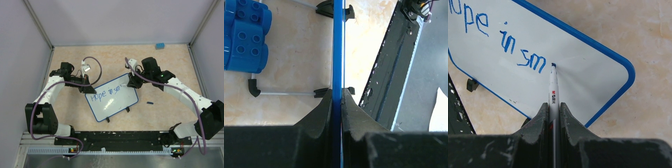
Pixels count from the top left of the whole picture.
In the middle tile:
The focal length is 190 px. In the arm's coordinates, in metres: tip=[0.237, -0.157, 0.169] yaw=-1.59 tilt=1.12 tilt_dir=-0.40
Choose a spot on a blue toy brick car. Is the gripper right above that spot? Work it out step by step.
Blue toy brick car: pixel (243, 33)
Spot straight below the gripper: (271, 92)
Offset right in the image: about -0.050 m
Offset up in the image: about 0.067 m
Image right, in the arm's axes = (cos(yaw), sin(yaw)) = (cos(-1.59), sin(-1.59)) = (-0.019, -1.000)
Image up, in the arm's axes = (-sin(yaw), cos(yaw)) = (1.000, -0.019)
Move = offset right * image right + offset up * image up = -0.050 * (-0.019, -1.000) + 0.067 * (1.000, -0.019) = (0.068, 0.049) m
Target = tip + move = (0.237, -0.157) + (0.068, 0.049) = (0.305, -0.108) m
Length of the move = sqrt(0.068^2 + 0.049^2) = 0.084 m
Lined up (within 0.02 m)? 0.084 >= 0.02, so no
